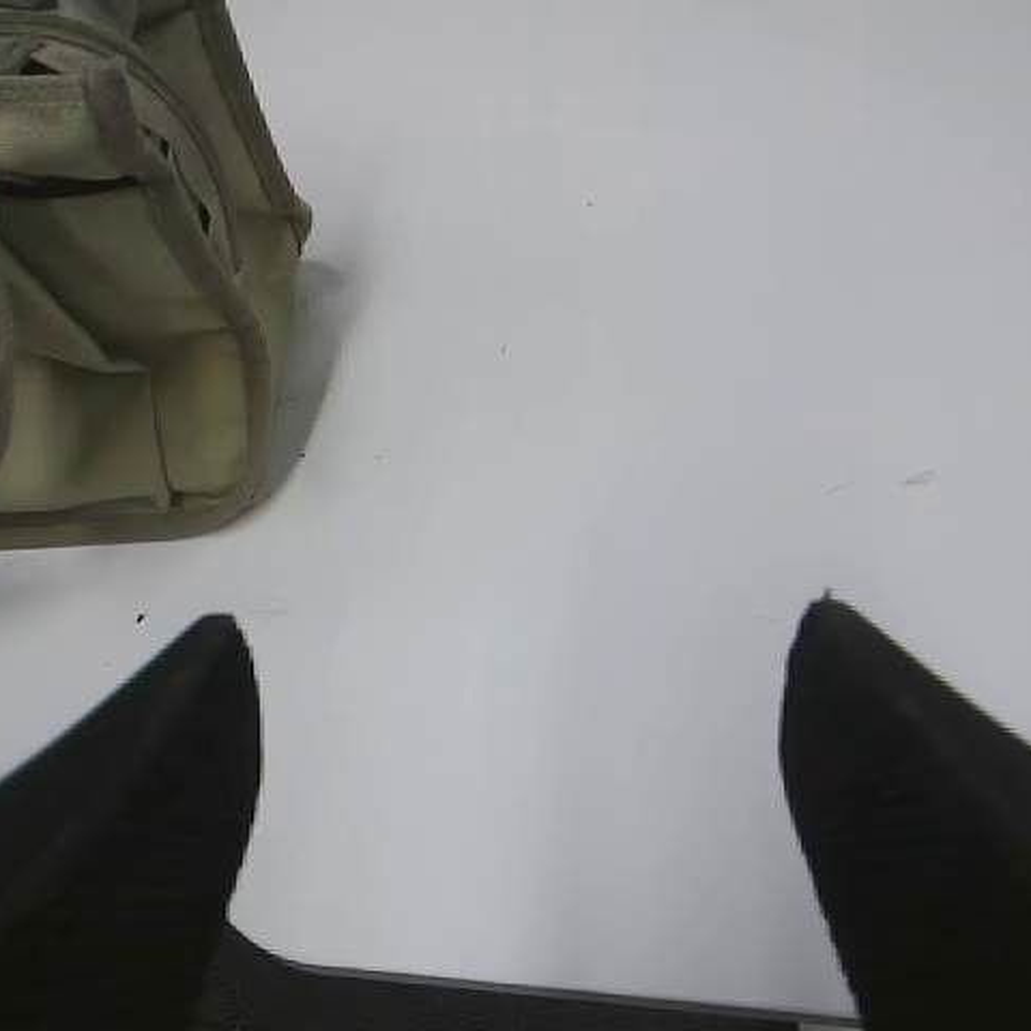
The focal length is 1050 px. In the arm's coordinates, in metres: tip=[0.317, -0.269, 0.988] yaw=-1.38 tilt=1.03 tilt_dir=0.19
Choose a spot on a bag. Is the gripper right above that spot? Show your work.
Bag: at (59, 282)
Spot straight below the gripper: (511, 1002)
Gap right in the picture ≈ -0.132 m
Gap up in the picture ≈ 0.180 m
Picture right, in the arm's axes = (cos(yaw), sin(yaw)) = (cos(-1.38), sin(-1.38)) = (0.190, -0.982)
Picture up, in the arm's axes = (-sin(yaw), cos(yaw)) = (0.982, 0.190)
Move = gap right * picture right + gap up * picture up = -0.132 * (0.190, -0.982) + 0.180 * (0.982, 0.190) = (0.152, 0.164) m
Target = tip + move = (0.317, -0.269) + (0.152, 0.164) = (0.469, -0.105) m
Length of the move = sqrt(0.152^2 + 0.164^2) = 0.224 m
Lined up (within 0.02 m)? 0.224 >= 0.02, so no
